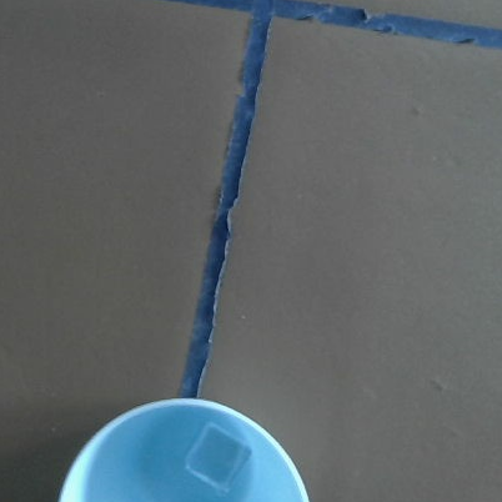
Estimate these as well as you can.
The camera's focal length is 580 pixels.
### 10 millimetres wide hole, the loose cube pass or not
no

